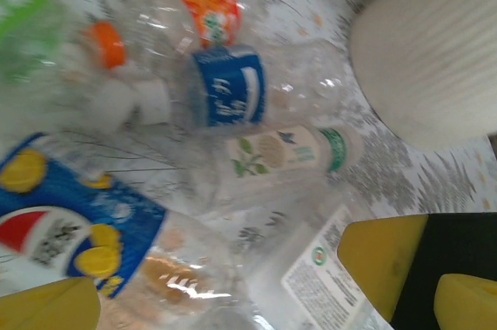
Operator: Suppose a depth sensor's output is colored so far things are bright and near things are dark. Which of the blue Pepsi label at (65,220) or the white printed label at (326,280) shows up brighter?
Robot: the white printed label
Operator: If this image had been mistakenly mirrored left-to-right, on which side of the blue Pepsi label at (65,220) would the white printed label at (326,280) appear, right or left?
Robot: left
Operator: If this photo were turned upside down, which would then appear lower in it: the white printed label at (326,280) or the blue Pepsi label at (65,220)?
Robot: the blue Pepsi label
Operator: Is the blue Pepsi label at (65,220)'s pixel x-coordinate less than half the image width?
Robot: yes
